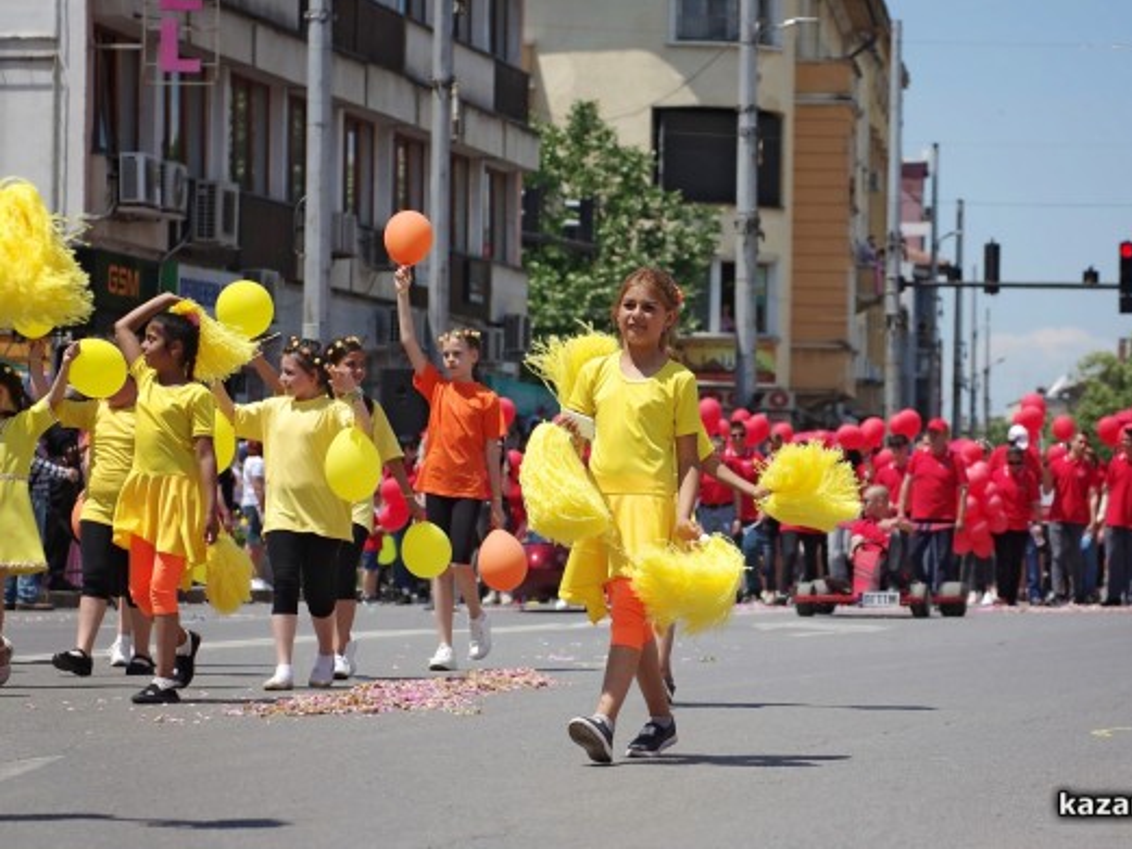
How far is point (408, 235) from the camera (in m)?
14.87
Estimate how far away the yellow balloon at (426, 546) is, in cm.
1584.4
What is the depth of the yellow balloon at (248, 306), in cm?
1471.9
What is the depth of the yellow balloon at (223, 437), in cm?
1532.0
